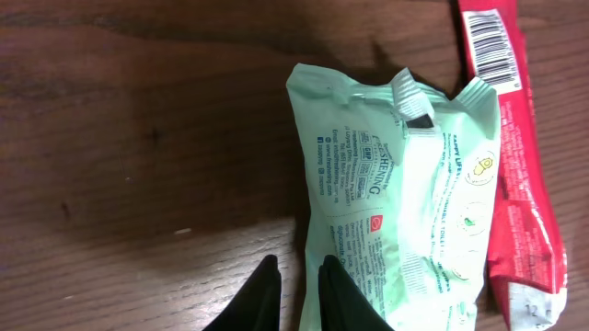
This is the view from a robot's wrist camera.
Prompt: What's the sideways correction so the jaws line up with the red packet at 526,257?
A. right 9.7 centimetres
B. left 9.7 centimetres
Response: A

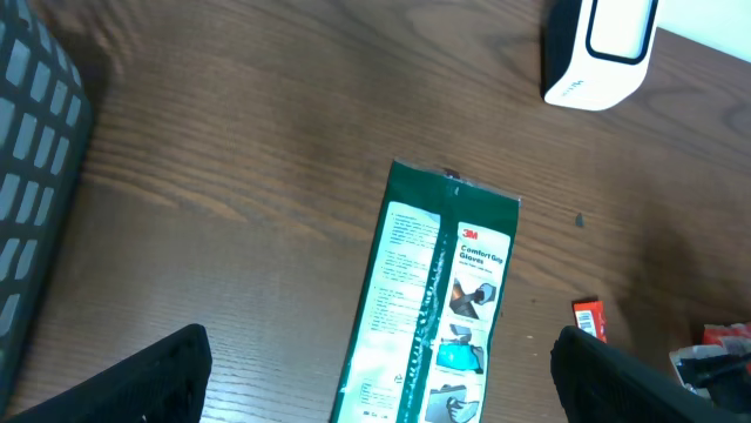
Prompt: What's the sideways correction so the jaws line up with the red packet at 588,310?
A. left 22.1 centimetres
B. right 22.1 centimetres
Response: B

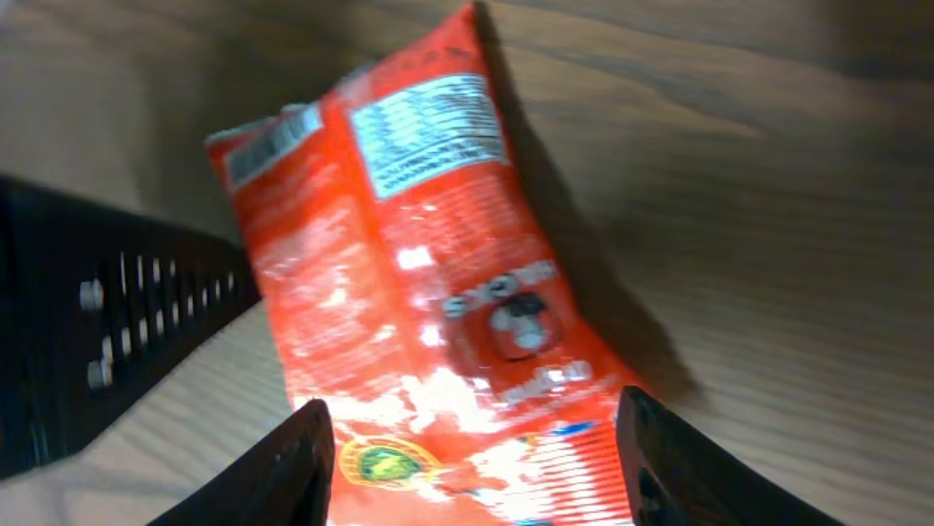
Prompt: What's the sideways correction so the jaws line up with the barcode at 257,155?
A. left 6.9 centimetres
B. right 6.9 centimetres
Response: A

